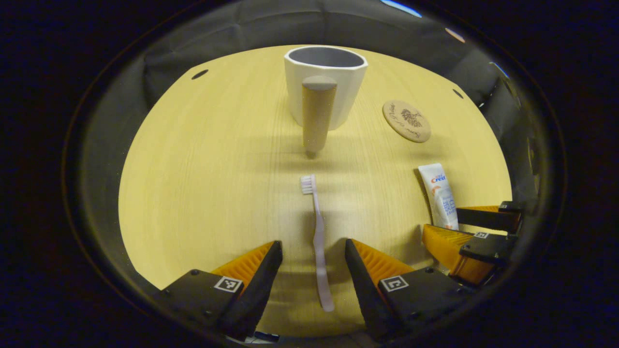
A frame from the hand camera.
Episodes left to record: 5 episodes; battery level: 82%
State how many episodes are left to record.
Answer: There are 5 episodes left to record.
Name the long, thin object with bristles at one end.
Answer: A toothbrush
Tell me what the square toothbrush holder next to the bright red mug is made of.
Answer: There's no red mug; the cup is white.
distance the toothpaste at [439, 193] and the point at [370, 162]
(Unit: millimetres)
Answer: ~109 millimetres.
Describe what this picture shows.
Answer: A fisheye view of a light wooden table with a white cup with a wooden handle, a round wooden disc, a toothbrush and a tube of toothpaste, with black and orange gripper fingers at the edge.
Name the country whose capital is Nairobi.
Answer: Kenya
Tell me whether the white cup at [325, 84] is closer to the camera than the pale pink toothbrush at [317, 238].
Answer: Yes.
